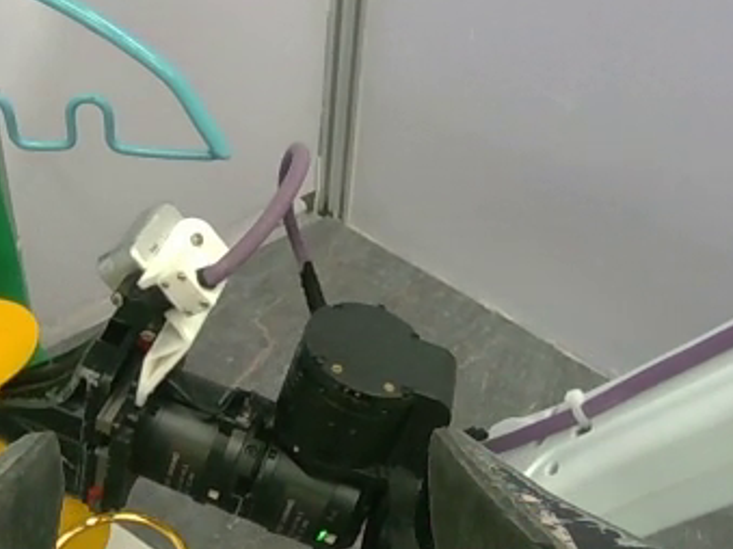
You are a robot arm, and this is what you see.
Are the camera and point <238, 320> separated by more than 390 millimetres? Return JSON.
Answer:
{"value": true}
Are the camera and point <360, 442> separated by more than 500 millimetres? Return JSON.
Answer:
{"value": false}
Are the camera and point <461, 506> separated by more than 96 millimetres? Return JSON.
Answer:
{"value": true}
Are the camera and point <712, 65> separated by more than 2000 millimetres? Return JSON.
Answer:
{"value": false}
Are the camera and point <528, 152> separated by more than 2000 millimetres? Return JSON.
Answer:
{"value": false}
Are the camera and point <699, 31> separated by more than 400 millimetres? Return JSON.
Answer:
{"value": true}
